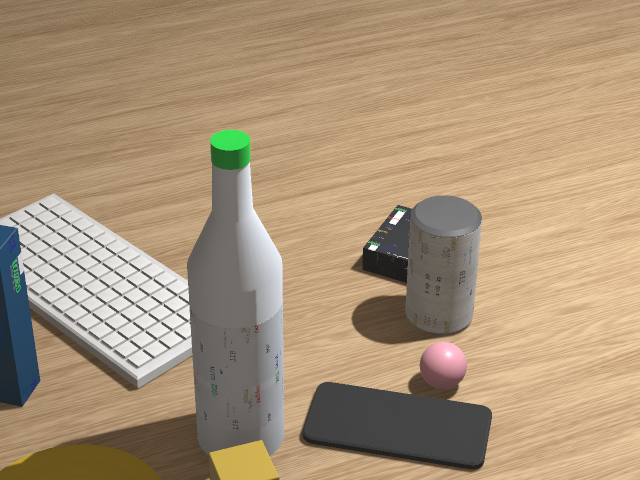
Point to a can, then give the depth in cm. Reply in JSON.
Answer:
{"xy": [442, 264], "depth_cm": 126.1}

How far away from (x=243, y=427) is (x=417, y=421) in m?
0.161

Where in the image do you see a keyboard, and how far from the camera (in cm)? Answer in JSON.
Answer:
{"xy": [103, 290], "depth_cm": 134.3}

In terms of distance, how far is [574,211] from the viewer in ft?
4.878

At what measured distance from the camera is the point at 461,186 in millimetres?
1525

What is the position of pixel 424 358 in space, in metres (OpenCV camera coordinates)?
(0.094, 0.107, 1.235)

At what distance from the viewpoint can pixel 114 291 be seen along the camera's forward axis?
52.87 inches

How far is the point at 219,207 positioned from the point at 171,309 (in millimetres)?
293

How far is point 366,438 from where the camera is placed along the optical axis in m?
1.186

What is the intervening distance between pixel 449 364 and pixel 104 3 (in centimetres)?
90.2

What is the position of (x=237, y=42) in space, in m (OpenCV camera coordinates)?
(-0.109, -0.260, 1.803)

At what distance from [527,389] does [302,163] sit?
43.7 centimetres

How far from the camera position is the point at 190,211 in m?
1.482

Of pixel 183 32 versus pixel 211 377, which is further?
pixel 183 32

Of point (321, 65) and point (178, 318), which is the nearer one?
point (178, 318)

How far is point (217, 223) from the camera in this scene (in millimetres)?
1054

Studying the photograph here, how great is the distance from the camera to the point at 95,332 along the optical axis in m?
1.287

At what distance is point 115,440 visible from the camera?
1.193 m

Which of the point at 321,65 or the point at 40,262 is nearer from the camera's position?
the point at 40,262
